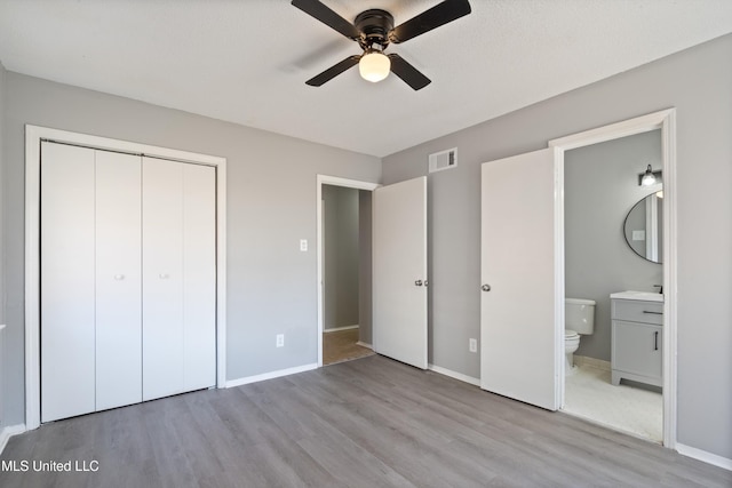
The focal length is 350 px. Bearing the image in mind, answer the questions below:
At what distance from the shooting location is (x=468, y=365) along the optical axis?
10.9ft

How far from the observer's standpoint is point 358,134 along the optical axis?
3.56 m

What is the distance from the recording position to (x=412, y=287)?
3744mm

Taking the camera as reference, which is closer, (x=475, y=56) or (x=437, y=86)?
(x=475, y=56)

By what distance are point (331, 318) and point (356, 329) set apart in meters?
0.45

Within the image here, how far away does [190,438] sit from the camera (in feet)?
7.54

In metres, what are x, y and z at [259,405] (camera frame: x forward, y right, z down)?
(2.81, -0.86, 1.29)

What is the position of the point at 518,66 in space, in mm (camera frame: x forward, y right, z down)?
(2275, 991, -1151)

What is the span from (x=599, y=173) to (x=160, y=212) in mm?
4382

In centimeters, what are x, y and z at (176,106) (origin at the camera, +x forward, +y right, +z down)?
(291, -157, -114)

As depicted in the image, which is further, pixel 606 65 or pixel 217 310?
pixel 217 310

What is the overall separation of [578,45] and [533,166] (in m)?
0.93

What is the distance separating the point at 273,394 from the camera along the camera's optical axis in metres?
3.02

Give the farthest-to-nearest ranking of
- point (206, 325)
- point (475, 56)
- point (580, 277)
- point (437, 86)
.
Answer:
point (580, 277), point (206, 325), point (437, 86), point (475, 56)

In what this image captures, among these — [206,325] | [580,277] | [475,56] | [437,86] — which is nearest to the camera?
[475,56]

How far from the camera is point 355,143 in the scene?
3854 millimetres

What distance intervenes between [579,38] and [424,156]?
77.1 inches

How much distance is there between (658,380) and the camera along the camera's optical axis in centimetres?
301

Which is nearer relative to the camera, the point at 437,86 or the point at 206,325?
the point at 437,86

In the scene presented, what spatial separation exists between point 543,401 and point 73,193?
151 inches

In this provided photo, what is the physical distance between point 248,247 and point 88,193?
126 cm

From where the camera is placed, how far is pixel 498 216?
3.00 metres

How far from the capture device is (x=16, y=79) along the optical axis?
236cm
